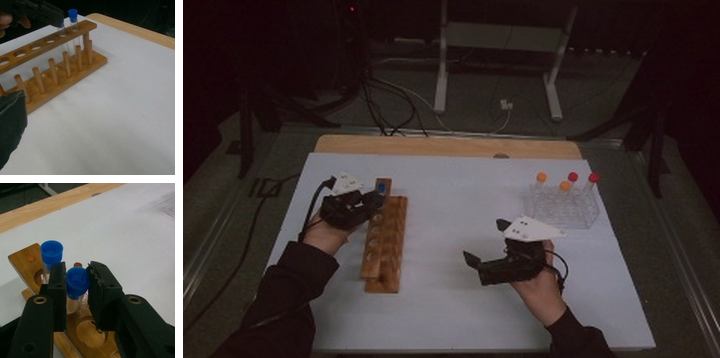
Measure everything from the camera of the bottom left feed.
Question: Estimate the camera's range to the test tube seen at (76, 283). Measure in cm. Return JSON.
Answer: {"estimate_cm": 9.2}

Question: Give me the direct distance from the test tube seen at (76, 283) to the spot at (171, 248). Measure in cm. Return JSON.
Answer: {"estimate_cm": 28.2}

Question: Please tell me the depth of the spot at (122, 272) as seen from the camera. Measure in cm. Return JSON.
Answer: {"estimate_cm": 26.8}

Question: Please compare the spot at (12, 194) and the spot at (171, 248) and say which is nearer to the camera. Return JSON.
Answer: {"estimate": "spot at (171, 248)"}

